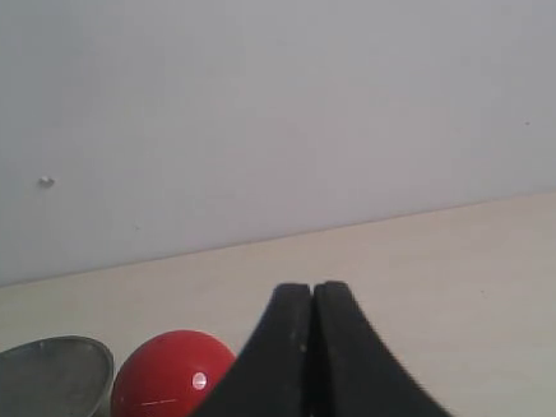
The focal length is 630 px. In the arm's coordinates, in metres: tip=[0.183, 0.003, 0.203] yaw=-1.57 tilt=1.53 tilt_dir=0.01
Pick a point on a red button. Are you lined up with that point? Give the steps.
Red button: at (175, 369)
Going straight down, the gripper lands: below the image
Offset right in the image: about -0.132 m
Offset up in the image: about 0.231 m
Image right, in the arm's axes = (cos(yaw), sin(yaw)) = (cos(-1.57), sin(-1.57)) = (0.001, -1.000)
Image up, in the arm's axes = (-sin(yaw), cos(yaw)) = (1.000, 0.001)
Move = offset right * image right + offset up * image up = -0.132 * (0.001, -1.000) + 0.231 * (1.000, 0.001) = (0.231, 0.132) m
Target = tip + move = (0.183, 0.003) + (0.231, 0.132) = (0.414, 0.135) m
Length of the move = sqrt(0.231^2 + 0.132^2) = 0.266 m
Lined up (within 0.02 m)? 0.266 >= 0.02, so no
